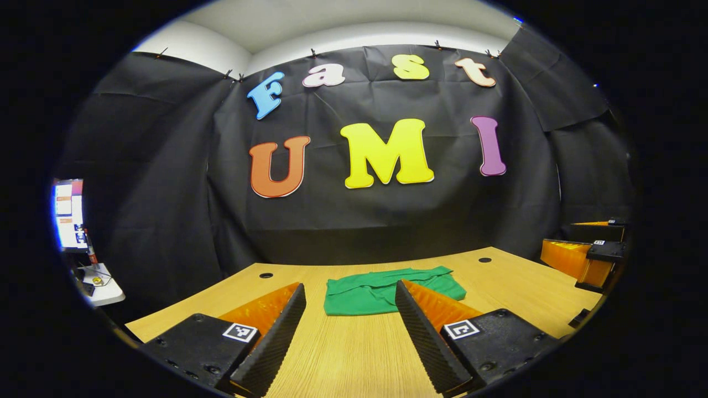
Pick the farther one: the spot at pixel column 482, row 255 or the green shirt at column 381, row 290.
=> Farther: the spot at pixel column 482, row 255
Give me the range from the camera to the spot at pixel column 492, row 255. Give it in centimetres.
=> 51.4 cm, roughly.
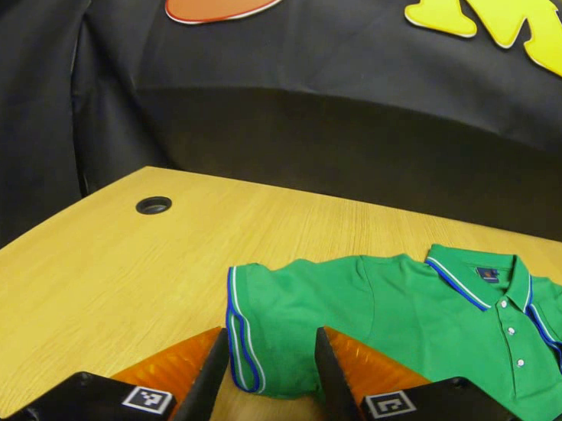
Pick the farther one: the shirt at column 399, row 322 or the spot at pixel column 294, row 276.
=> Farther: the spot at pixel column 294, row 276
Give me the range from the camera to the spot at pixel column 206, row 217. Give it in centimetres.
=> 30.9 cm, roughly.
